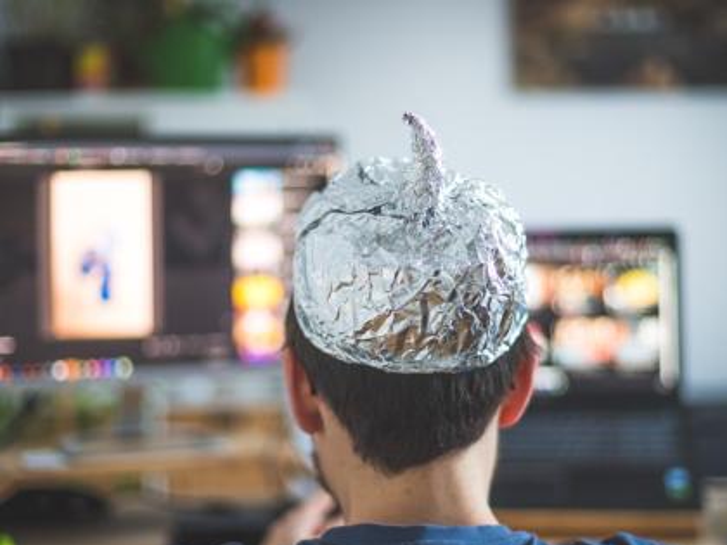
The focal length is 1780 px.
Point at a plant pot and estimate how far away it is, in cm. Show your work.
Location: (265, 68)
Edge pixels: (258, 94), (270, 42)
Apparent size = sqrt((270 - 258)**2 + (94 - 42)**2) = 53 px
Physical size ~ 11.7 cm
Distance = focal length * physical size / apparent size = 1780 * 11.7 / 53 = 392.9 cm
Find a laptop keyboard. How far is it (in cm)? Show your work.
Location: (594, 438)
Edge pixels: (501, 442), (677, 436)
Apparent size = sqrt((677 - 501)**2 + (442 - 436)**2) = 176 px
Physical size ~ 20.4 cm
Distance = focal length * physical size / apparent size = 1780 * 20.4 / 176 = 206.3 cm
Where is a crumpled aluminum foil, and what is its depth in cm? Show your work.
Location: (409, 267)
Edge pixels: (298, 225), (527, 308)
Apparent size = sqrt((527 - 298)**2 + (308 - 225)**2) = 244 px
Physical size ~ 20.1 cm
Distance = focal length * physical size / apparent size = 1780 * 20.1 / 244 = 146.6 cm
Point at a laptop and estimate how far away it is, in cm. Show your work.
Location: (603, 379)
Edge pixels: (592, 507), (613, 230)
Apparent size = sqrt((613 - 592)**2 + (507 - 230)**2) = 278 px
Physical size ~ 32.7 cm
Distance = focal length * physical size / apparent size = 1780 * 32.7 / 278 = 209.4 cm
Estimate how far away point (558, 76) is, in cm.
412.4
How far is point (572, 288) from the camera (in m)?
2.115
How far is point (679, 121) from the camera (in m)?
4.168
